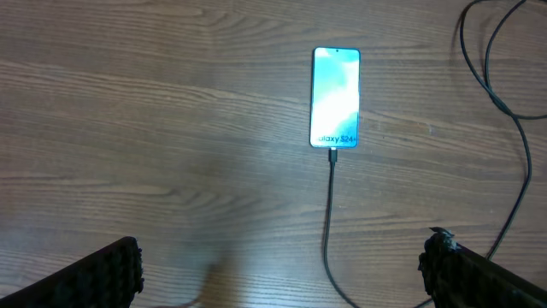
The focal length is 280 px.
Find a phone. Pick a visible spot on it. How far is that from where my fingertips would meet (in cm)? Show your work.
Where the fingertips would meet: pixel (271, 252), depth ≈ 9.5 cm
Phone: pixel (337, 61), depth ≈ 43.8 cm
Forward = object depth - fingertip depth = 43.8 - 9.5 = 34.3 cm
Right of the fingertips ≈ 10.0 cm
Down from the fingertips ≈ -18.1 cm
Total distance = √(forward² + right² + down²) = √(34.3² + 10.0² + (-18.1)²) = 40.1 cm
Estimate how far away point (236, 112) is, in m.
0.436
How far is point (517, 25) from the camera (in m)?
0.466
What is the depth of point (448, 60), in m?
0.459
